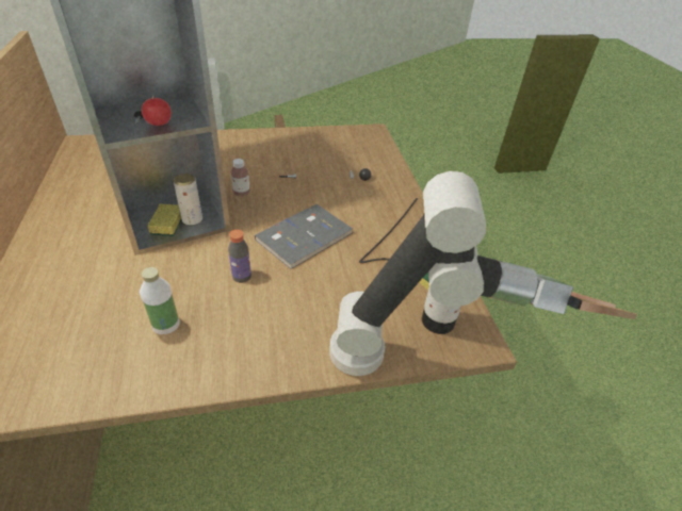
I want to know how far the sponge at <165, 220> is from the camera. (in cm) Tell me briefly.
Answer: Estimated at 119.1 cm.
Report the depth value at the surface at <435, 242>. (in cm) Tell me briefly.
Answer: Approximately 68.9 cm.
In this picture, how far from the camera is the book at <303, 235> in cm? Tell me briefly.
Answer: Roughly 121.9 cm.
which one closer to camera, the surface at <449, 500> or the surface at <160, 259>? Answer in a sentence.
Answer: Pretty sure it's the surface at <160, 259>.
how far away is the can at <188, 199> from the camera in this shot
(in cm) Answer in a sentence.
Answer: The camera is 117.2 cm from the can at <188, 199>.
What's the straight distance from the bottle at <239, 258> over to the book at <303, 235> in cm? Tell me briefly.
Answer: About 22.4 cm.
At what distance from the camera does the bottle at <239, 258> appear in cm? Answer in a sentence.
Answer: The bottle at <239, 258> sits about 104.8 cm away.
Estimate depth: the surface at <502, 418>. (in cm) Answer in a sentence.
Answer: The camera is 180.6 cm from the surface at <502, 418>.
